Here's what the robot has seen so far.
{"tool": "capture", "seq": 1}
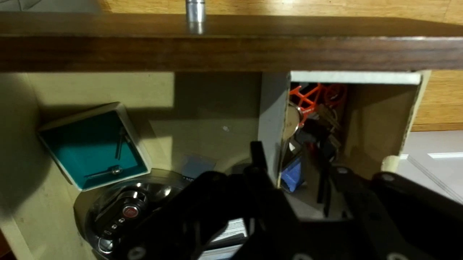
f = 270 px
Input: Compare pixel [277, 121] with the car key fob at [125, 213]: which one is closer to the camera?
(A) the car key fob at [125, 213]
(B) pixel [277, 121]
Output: (B)
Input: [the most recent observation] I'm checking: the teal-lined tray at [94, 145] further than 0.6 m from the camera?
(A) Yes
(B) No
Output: (B)
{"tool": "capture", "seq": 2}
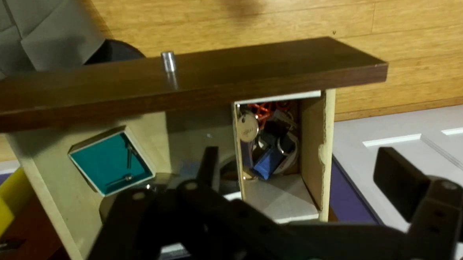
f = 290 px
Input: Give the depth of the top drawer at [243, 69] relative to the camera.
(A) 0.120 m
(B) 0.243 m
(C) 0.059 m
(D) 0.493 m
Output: (B)
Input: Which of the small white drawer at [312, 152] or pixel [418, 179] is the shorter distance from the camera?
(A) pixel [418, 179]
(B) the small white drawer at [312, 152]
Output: (A)
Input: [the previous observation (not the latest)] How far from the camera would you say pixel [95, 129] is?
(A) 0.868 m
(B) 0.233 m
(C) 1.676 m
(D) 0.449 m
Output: (B)
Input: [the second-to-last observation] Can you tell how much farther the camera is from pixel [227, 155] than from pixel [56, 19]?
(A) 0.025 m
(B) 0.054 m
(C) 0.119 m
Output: (C)
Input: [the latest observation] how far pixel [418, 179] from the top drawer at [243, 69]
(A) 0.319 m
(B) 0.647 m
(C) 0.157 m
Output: (C)
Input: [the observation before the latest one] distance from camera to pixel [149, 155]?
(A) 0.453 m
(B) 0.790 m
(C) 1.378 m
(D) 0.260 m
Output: (D)
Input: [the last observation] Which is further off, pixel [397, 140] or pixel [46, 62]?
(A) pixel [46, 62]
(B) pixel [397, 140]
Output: (B)
